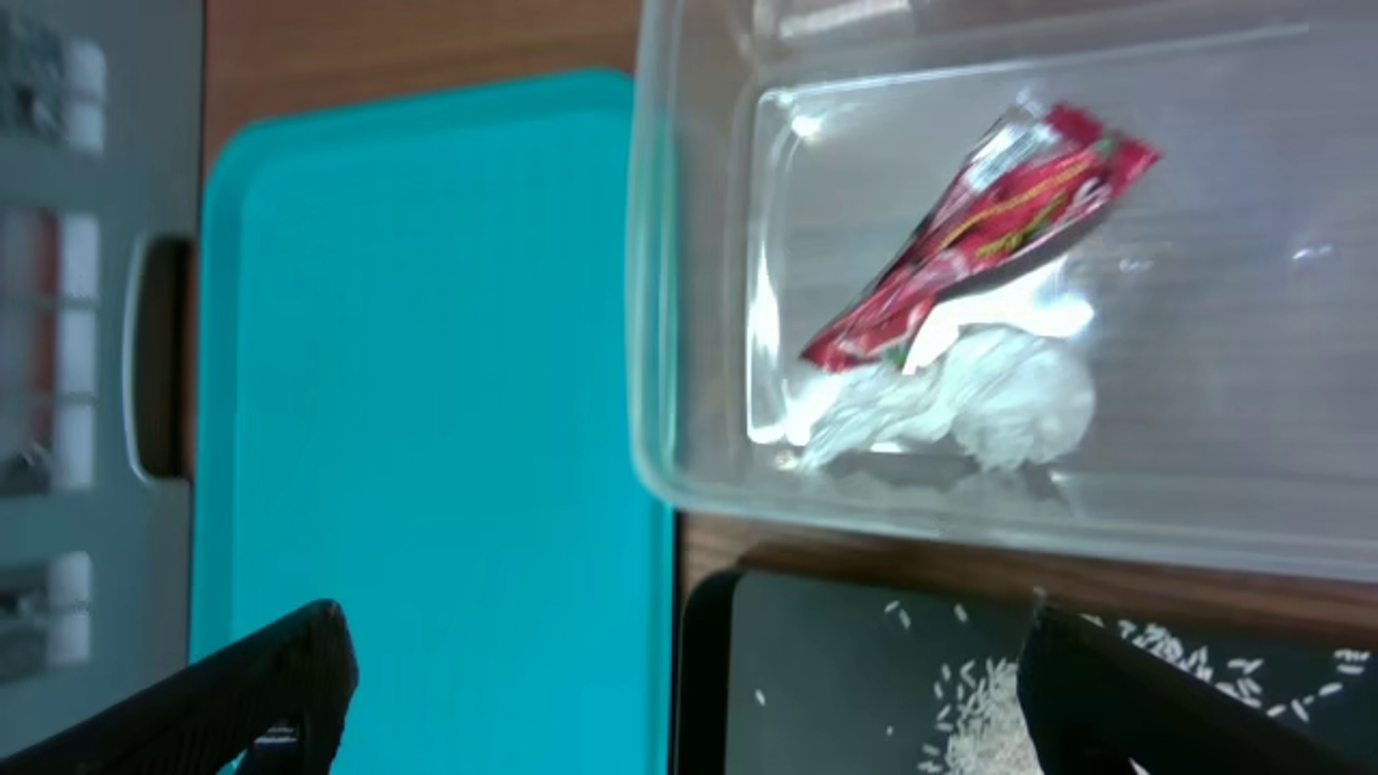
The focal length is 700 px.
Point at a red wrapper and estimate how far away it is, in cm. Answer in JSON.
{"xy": [980, 216], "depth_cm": 25.7}
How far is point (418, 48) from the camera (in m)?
0.391
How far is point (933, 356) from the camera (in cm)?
26.1
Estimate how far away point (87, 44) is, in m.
0.391
